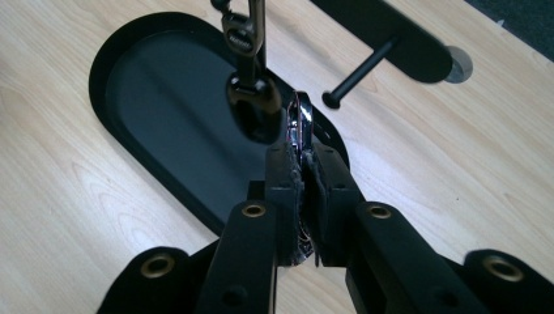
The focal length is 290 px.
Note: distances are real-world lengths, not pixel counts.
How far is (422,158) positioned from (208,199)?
0.230m

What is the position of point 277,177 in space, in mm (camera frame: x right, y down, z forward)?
(0, 6, 83)

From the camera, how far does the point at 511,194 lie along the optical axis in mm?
299

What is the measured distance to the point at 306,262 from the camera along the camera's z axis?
0.277 m

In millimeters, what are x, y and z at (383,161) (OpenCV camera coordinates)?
(114, 5, 303)

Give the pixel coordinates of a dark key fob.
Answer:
(254, 111)

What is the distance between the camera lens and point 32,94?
30.9 centimetres

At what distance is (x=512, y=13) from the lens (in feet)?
3.655

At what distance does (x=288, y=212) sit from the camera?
0.079 meters

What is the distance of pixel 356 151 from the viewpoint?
11.98 inches

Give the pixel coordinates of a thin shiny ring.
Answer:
(301, 123)

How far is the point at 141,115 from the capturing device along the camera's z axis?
1.001 ft

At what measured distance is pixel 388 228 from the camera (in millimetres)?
66

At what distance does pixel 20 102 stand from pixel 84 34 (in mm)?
102

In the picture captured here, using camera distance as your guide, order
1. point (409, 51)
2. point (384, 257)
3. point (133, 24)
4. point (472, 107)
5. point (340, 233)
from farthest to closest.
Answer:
1. point (472, 107)
2. point (133, 24)
3. point (409, 51)
4. point (340, 233)
5. point (384, 257)

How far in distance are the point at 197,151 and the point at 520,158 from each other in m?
0.350

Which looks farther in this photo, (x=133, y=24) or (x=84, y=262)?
(x=133, y=24)

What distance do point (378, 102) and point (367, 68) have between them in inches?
8.66

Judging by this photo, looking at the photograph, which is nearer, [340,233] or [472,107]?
[340,233]
